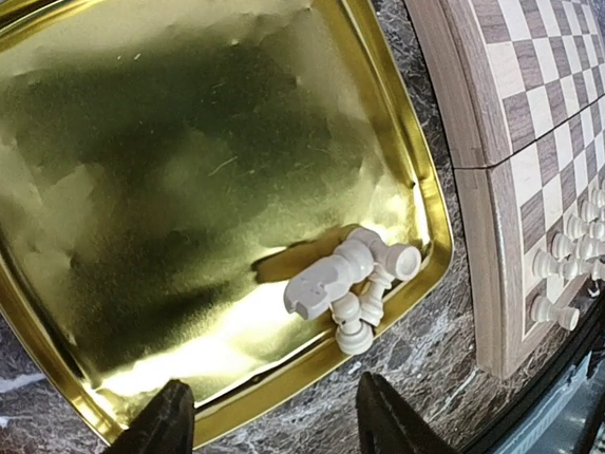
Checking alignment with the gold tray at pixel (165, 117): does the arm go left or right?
left
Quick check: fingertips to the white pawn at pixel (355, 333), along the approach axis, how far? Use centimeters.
4.2 cm
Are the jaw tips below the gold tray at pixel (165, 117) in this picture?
yes
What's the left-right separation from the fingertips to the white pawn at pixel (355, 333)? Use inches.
right 1.3 in
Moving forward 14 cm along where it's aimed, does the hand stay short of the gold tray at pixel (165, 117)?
no
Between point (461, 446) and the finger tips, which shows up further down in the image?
point (461, 446)
